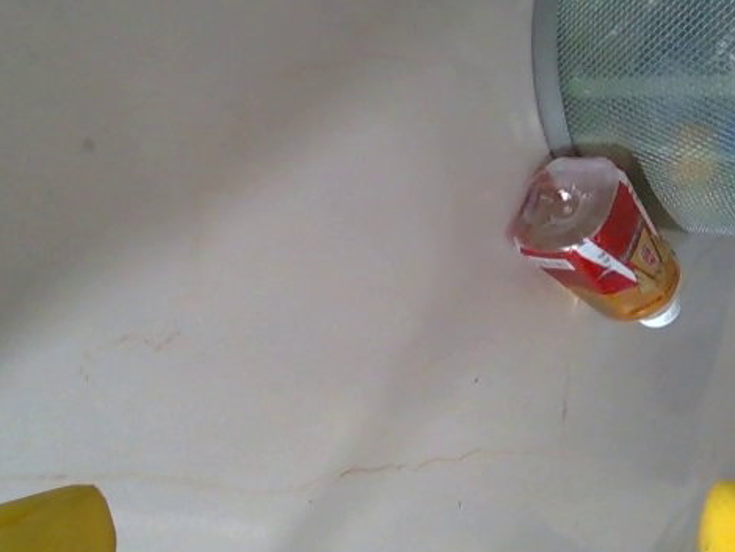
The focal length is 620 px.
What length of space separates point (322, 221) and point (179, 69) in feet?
0.27

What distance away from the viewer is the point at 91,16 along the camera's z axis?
20.6cm

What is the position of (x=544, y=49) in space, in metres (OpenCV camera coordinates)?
(0.097, -0.124, 0.334)

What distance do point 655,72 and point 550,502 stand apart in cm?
26.1

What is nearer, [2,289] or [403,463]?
[2,289]

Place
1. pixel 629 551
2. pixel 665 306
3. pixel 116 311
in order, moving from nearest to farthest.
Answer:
pixel 116 311 → pixel 665 306 → pixel 629 551

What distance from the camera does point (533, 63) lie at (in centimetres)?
33.9

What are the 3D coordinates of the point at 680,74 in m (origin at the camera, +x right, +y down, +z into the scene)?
(0.145, -0.093, 0.278)

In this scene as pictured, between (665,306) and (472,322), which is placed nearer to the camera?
(472,322)

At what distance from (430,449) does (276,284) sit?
126 mm

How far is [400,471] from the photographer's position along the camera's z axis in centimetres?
30.5

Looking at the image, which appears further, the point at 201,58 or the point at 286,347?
the point at 286,347

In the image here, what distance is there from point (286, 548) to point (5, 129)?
0.642ft

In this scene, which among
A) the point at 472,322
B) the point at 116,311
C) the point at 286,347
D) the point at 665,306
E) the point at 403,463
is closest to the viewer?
the point at 116,311

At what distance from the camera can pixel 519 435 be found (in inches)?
14.15

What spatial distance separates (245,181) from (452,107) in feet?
0.39

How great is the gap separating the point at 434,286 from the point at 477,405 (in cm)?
7.5

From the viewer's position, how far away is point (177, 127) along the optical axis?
226mm

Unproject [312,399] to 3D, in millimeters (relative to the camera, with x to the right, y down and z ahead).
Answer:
(-24, 54, 270)

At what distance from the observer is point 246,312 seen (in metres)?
0.25

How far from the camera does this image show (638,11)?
0.29 metres

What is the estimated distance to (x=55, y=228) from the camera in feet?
0.67

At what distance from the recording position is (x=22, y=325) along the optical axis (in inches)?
7.92
